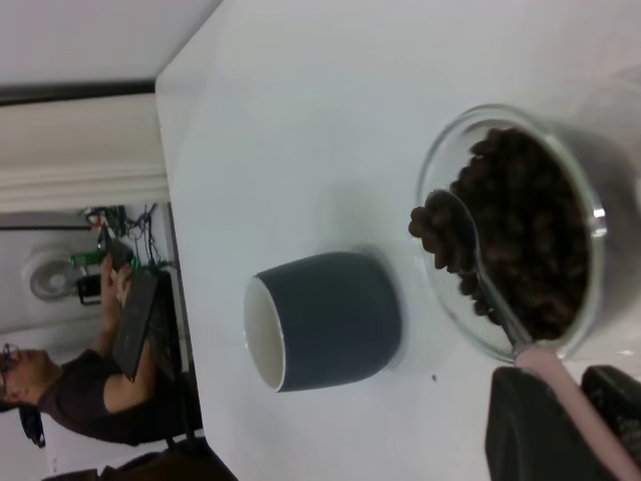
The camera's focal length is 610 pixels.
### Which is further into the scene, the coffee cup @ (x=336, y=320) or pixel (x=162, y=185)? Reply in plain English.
Ranking the coffee cup @ (x=336, y=320) and pixel (x=162, y=185) by depth, the farther comes out as pixel (x=162, y=185).

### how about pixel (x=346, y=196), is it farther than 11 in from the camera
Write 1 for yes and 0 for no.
1

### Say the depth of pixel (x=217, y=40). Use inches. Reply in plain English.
The z-distance from the camera to pixel (x=217, y=40) is 25.5 in.

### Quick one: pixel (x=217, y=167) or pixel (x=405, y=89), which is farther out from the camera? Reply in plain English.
Of pixel (x=405, y=89) and pixel (x=217, y=167), the one with the larger depth is pixel (x=217, y=167).

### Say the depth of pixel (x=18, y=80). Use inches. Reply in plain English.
In this image, the depth of pixel (x=18, y=80) is roughly 35.6 in.

